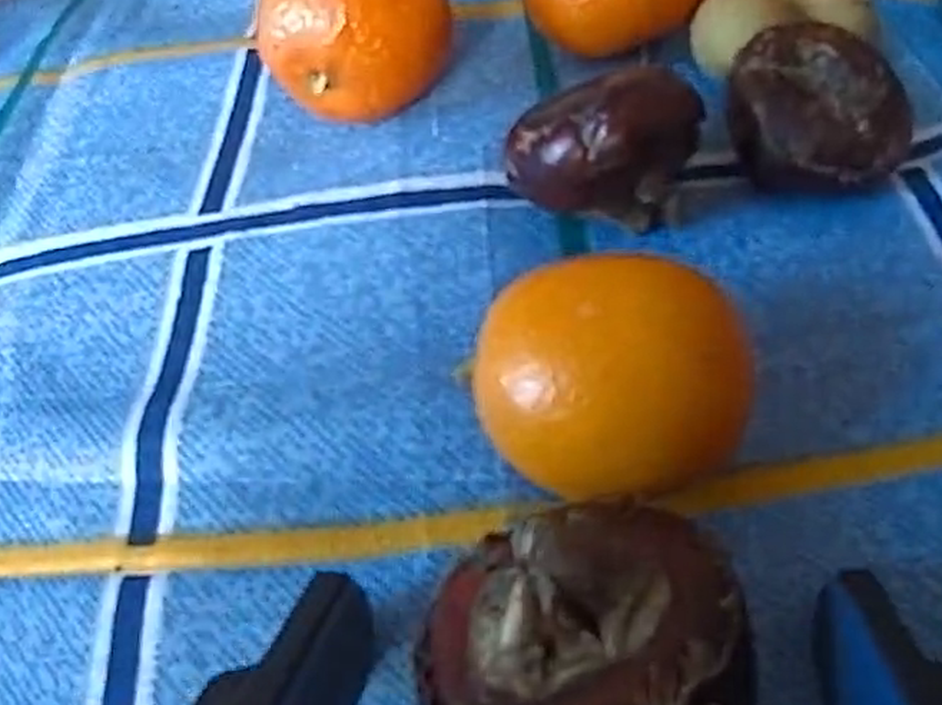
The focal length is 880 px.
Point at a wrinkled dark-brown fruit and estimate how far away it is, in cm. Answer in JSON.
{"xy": [590, 667], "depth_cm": 9.5}
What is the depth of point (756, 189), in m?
0.18
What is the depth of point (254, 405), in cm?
14.5
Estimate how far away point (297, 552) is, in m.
0.13
